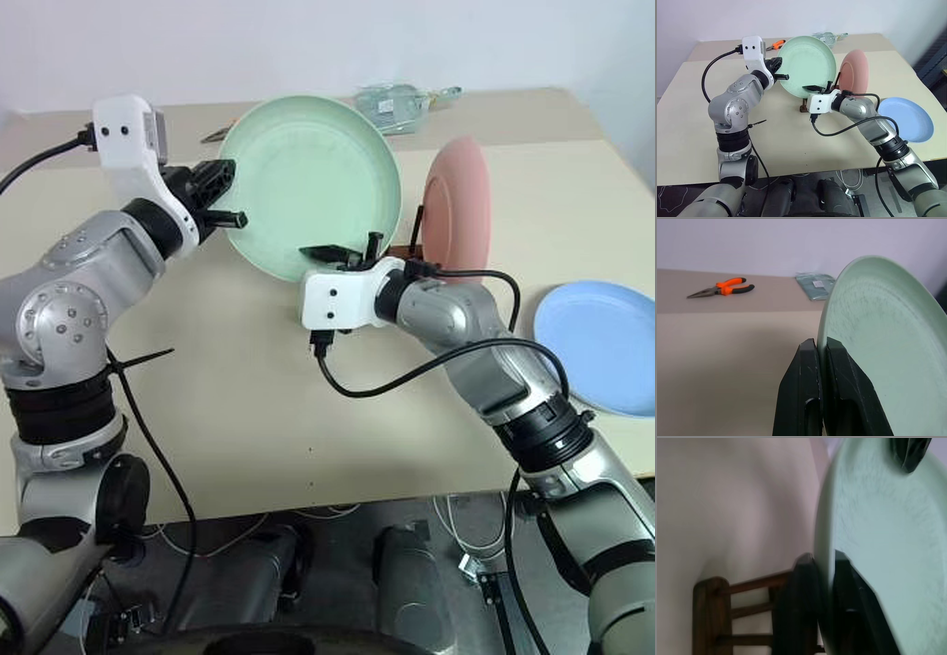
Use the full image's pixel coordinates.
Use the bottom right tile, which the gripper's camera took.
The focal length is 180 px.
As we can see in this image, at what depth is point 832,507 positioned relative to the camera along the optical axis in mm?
78

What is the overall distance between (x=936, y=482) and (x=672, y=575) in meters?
0.239

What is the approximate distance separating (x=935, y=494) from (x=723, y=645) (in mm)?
225

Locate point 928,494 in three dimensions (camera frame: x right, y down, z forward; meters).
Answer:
(0.115, -0.046, 0.158)

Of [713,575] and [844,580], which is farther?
[713,575]

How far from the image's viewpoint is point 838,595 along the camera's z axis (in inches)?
2.42

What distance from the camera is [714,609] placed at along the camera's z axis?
150 mm

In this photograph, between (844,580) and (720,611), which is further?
(720,611)

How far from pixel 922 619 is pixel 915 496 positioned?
104mm

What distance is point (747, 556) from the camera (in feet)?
0.721

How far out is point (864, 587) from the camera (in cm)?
6.5

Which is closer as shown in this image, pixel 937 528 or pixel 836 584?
pixel 836 584

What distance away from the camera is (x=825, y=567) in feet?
0.234

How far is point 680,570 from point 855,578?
0.151 metres

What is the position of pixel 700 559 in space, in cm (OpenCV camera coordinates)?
(-9.5, 1.3, 17.0)

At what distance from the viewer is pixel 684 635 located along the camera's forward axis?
5.62 inches

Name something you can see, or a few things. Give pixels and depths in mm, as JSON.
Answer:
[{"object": "wooden dish rack", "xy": [711, 612], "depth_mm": 148}]

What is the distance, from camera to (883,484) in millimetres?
136
